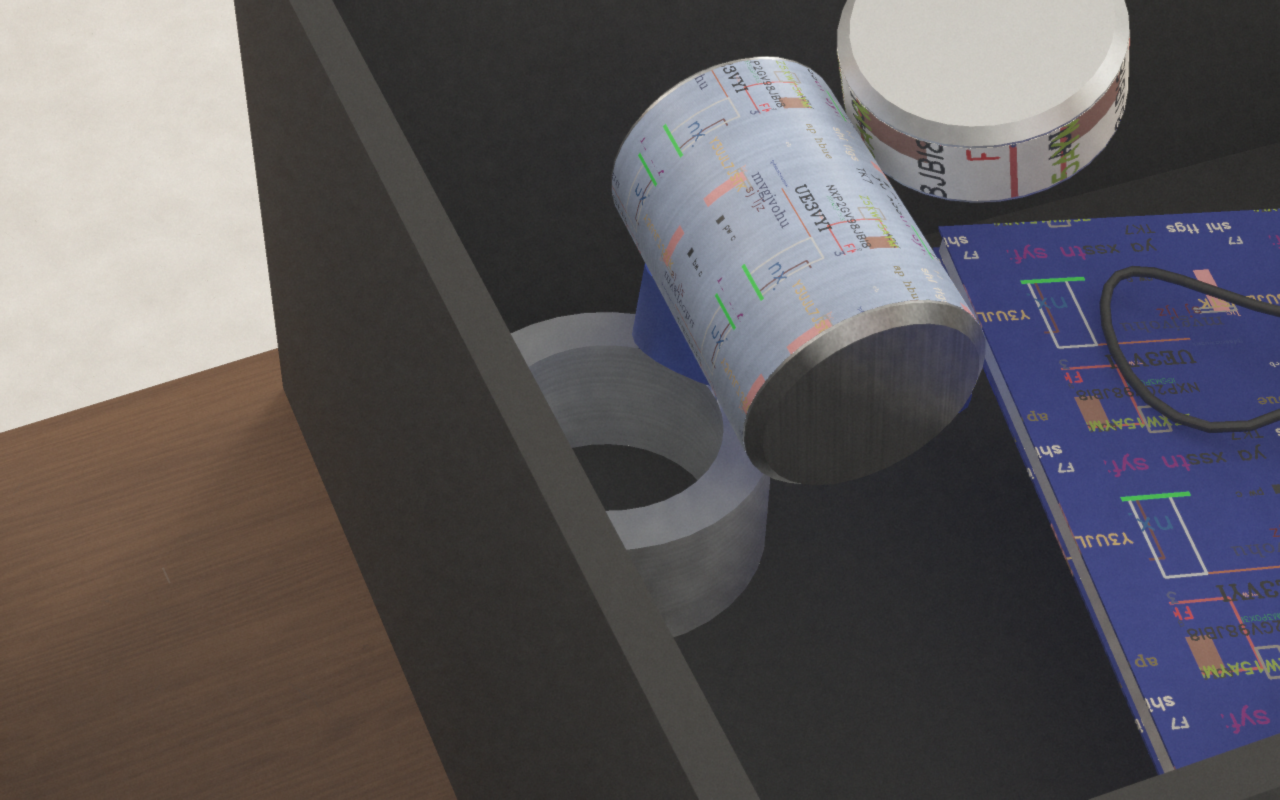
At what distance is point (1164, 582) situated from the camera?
662 millimetres

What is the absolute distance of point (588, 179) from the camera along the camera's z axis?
80.6 cm

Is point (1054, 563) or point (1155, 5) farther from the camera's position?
point (1155, 5)

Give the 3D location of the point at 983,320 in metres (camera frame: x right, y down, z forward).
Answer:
(0.109, -0.025, 0.731)

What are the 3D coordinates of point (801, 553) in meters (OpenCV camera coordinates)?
(0.055, 0.052, 0.776)

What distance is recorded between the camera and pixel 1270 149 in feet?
3.07

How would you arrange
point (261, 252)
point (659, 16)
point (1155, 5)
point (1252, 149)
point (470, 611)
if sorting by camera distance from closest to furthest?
1. point (470, 611)
2. point (659, 16)
3. point (1155, 5)
4. point (1252, 149)
5. point (261, 252)

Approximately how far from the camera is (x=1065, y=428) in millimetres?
701

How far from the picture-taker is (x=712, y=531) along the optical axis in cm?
72.3

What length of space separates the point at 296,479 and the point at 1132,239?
0.30m

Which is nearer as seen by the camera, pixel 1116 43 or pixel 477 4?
pixel 1116 43

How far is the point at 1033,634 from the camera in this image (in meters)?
0.75

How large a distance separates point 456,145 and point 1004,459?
0.725 ft

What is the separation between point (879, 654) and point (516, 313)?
191mm

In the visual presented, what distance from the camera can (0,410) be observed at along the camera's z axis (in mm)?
2052

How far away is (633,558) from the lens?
715 mm

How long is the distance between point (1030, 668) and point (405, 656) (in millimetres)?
201

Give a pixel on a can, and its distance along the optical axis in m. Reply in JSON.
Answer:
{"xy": [795, 272], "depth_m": 0.623}
